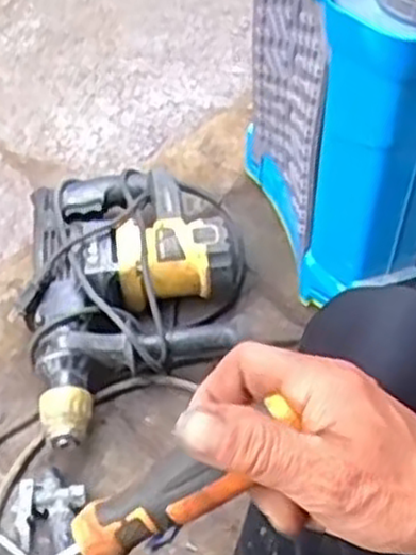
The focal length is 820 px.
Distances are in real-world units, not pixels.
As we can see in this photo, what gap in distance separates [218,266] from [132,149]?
22.89 inches

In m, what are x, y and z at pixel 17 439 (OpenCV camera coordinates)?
(-0.214, 0.183, 0.949)

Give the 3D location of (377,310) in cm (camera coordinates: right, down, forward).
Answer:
(9.4, 1.8, 44.7)

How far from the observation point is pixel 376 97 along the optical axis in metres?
0.743

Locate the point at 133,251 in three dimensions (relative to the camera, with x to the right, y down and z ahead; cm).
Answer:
(-8.9, -3.1, 99.8)

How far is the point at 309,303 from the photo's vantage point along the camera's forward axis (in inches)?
42.07

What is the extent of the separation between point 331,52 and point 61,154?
83.9 cm

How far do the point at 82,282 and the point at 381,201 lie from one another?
36.1cm

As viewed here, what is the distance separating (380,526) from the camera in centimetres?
32.1

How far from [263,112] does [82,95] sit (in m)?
0.642

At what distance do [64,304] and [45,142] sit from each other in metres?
0.631

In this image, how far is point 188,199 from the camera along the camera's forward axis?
117.5 cm

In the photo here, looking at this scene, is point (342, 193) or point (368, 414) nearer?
point (368, 414)

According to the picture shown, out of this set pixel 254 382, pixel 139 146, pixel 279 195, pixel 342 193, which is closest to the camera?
pixel 254 382

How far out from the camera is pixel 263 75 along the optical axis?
3.357 ft

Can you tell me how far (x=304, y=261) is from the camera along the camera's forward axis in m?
1.030

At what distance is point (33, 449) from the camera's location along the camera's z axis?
94.2cm

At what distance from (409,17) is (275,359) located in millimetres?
438

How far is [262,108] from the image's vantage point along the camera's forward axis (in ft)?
3.531

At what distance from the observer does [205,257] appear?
99.7 centimetres

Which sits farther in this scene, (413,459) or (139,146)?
(139,146)

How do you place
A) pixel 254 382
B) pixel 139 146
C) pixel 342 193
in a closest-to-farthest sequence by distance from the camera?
pixel 254 382 → pixel 342 193 → pixel 139 146

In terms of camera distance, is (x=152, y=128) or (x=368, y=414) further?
(x=152, y=128)
